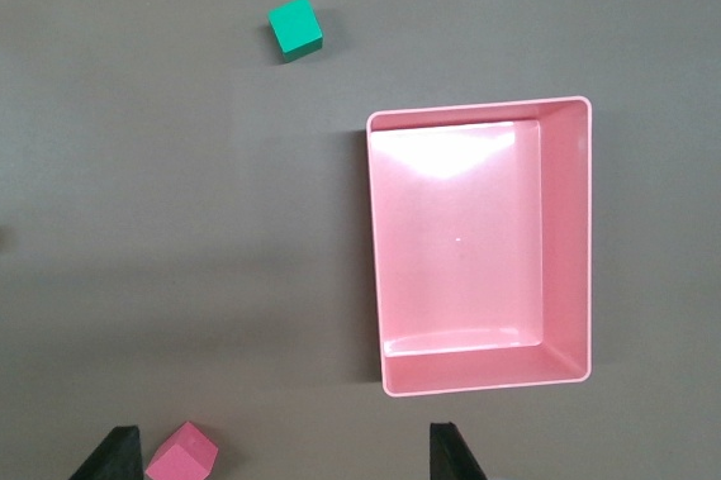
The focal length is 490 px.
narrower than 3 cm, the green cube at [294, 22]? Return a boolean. False
